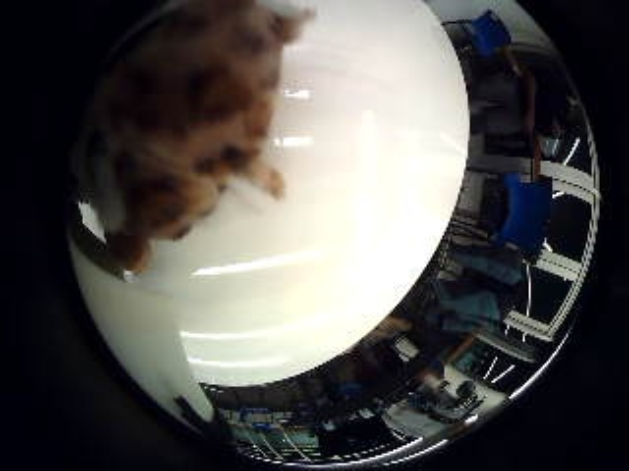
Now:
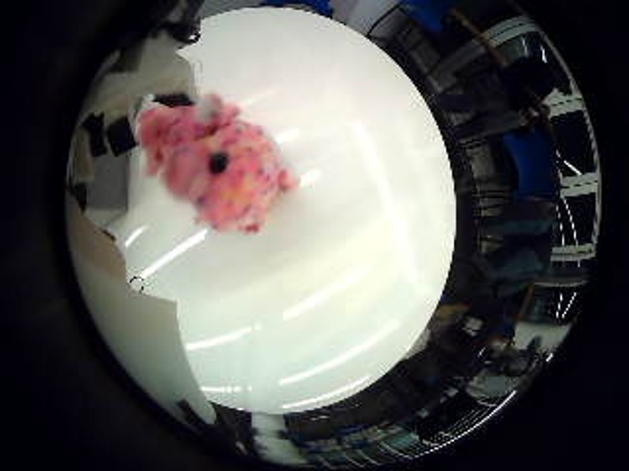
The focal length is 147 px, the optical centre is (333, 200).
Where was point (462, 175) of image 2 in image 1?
hidden
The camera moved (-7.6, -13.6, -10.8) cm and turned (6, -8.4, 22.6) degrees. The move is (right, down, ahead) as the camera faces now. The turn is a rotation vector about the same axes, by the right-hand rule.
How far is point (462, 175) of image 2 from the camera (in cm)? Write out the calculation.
Same point in image 1: hidden, so can't triangulate
Depth by eye ~ 146.1 cm
